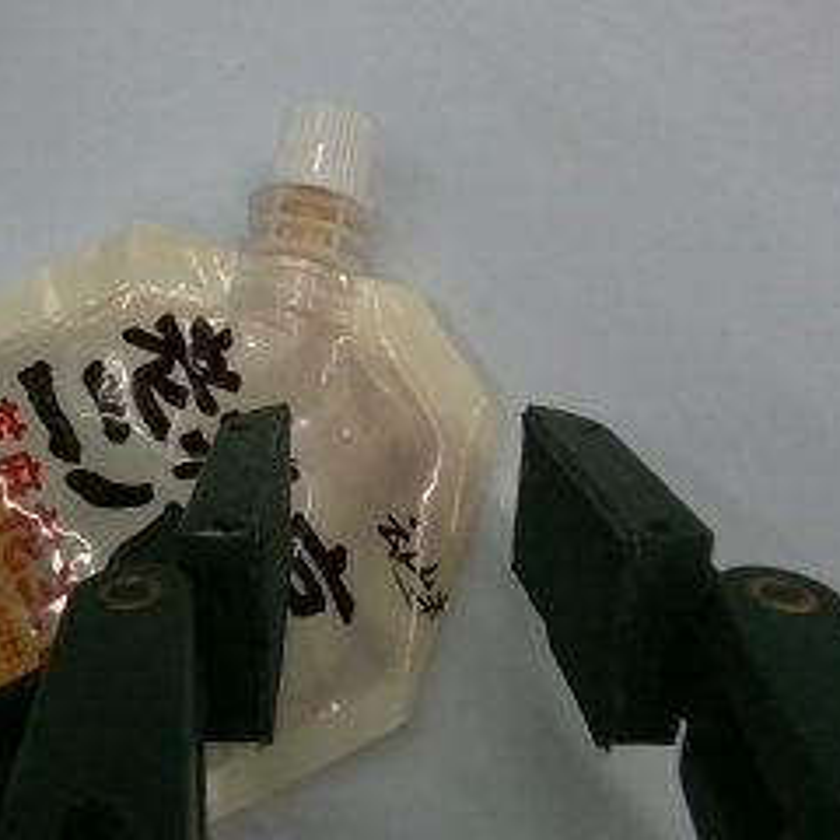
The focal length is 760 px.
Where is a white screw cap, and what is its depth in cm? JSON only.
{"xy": [323, 148], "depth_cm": 12.7}
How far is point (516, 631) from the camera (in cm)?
11.9
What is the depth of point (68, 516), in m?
0.112
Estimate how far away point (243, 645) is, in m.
0.074
